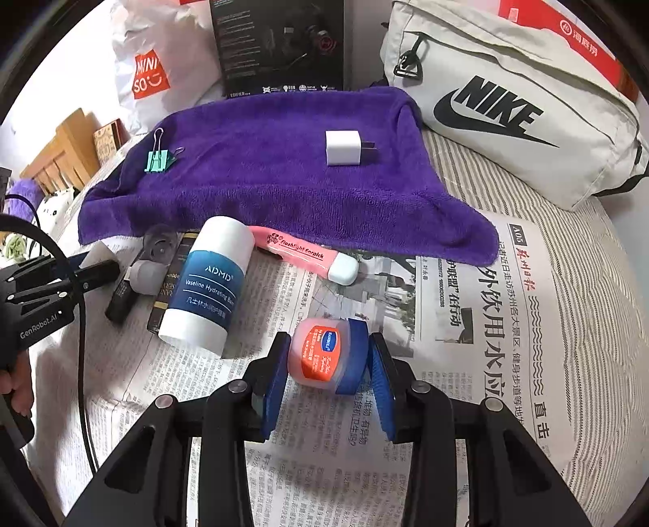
How far into the scene is the point at x=186, y=240, counting from the camera? [meters]
About 0.156m from the camera.
Range to the point at x=240, y=151? [meters]
About 0.226m.
Let me know the depth of the point at x=169, y=204. [meters]
Close to 0.148m.
Give the range difference of the point at x=253, y=256 relative to the point at x=466, y=215. [meters]
Around 0.031m deeper.
What distance is the point at x=452, y=263 from the camera at? [meters]
Roughly 0.150m from the viewpoint.
